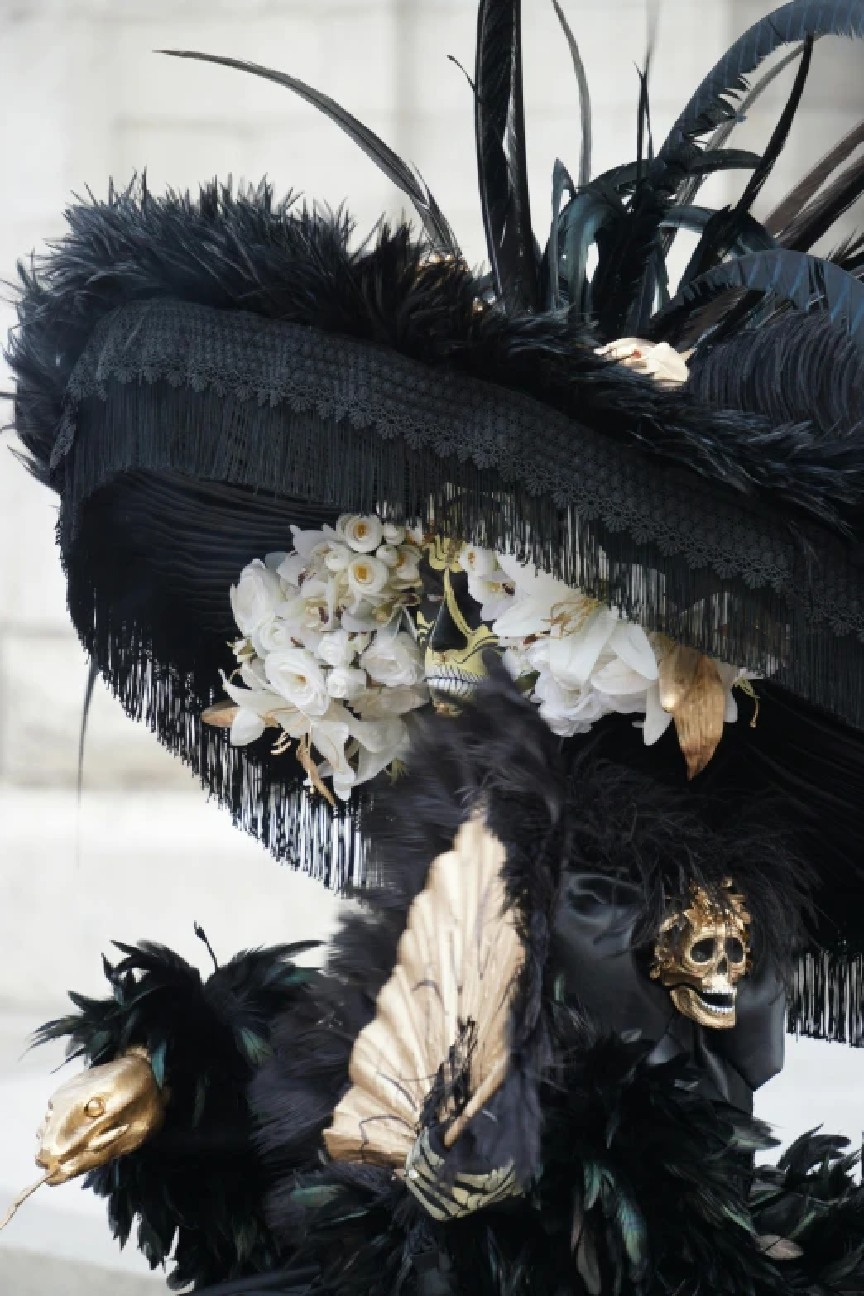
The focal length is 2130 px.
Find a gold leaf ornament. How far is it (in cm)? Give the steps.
Pixel: (437, 1008)
Edges: (378, 1164), (497, 840)
Apparent size = √((497 - 378)² + (1164 - 840)²) = 345 px
Actual size ≈ 20.4 cm
Depth = focal length × actual size / apparent size = 2130 × 20.4 / 345 = 125.9 cm
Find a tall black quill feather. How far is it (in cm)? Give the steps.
Pixel: (361, 139)
Edges: (159, 50), (457, 245)
Apparent size = √((457 - 159)² + (245 - 50)²) = 356 px
Actual size ≈ 26.4 cm
Depth = focal length × actual size / apparent size = 2130 × 26.4 / 356 = 158.0 cm
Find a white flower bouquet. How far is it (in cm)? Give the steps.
Pixel: (576, 649)
Edges: (460, 563), (729, 722)
Apparent size = √((729 - 460)² + (722 - 563)²) = 312 px
Actual size ≈ 19.6 cm
Depth = focal length × actual size / apparent size = 2130 × 19.6 / 312 = 133.8 cm
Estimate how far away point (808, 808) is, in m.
1.450
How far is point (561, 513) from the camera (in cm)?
127.8
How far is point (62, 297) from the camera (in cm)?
139.2
